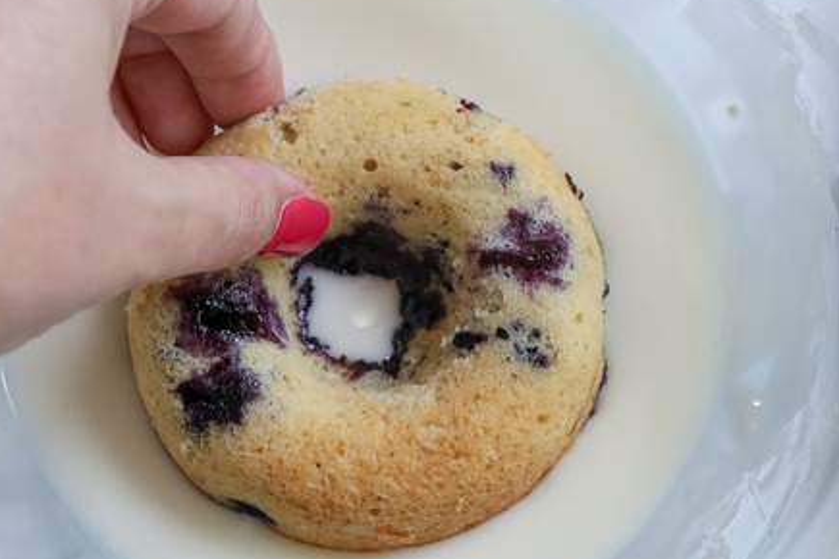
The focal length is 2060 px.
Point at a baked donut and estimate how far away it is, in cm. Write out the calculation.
Pixel: (425, 303)
Edges: (228, 504), (541, 149)
Apparent size = sqrt((541 - 228)**2 + (504 - 149)**2) = 473 px
Real size ~ 7.8 cm
Depth = focal length * real size / apparent size = 2060 * 7.8 / 473 = 34.0 cm
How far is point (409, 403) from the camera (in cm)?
33.8
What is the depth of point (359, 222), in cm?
34.9
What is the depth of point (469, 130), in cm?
34.6
